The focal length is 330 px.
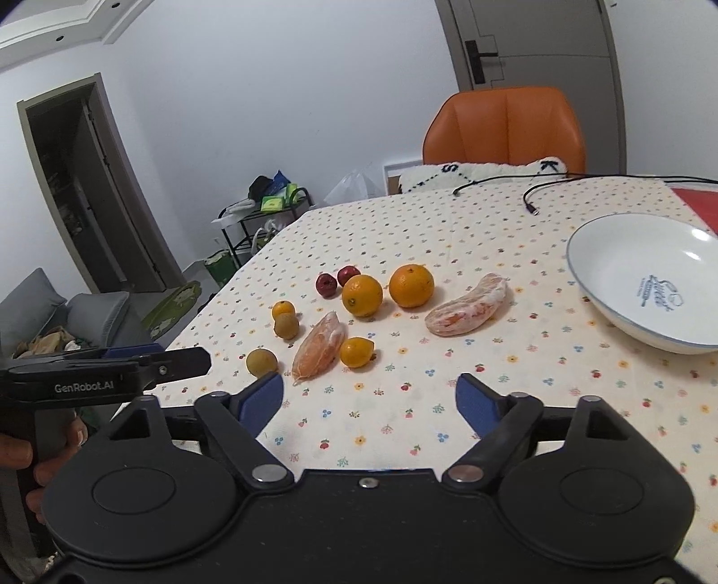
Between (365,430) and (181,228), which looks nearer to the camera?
(365,430)

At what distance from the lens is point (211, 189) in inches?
85.92

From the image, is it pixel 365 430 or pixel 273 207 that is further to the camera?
pixel 273 207

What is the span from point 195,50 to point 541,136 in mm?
2159

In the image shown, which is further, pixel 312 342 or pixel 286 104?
pixel 286 104

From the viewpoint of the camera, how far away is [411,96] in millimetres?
1496

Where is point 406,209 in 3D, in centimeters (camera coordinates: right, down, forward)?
(6.0, -14.5, 53.4)

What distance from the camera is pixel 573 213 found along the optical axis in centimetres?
38.2

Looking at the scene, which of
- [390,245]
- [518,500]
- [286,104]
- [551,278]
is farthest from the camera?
[286,104]

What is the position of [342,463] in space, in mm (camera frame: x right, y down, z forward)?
(-18, 108, 199)

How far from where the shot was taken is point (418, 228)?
0.460m

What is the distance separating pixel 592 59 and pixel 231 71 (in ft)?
6.698

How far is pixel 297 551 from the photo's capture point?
1.49 inches

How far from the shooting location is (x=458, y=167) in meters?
0.826

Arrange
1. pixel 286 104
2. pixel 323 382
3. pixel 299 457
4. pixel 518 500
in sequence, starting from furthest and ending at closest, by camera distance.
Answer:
pixel 286 104 → pixel 323 382 → pixel 299 457 → pixel 518 500

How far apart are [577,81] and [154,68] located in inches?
107.51

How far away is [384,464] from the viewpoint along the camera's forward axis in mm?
192

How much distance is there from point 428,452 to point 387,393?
0.199 ft

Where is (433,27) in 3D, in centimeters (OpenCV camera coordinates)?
(31.6, -132.7, 123.1)

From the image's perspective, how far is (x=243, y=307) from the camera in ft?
1.330

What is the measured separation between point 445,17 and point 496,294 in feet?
5.408

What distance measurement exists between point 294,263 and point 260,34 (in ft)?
6.022

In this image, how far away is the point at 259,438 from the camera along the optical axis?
0.231 m
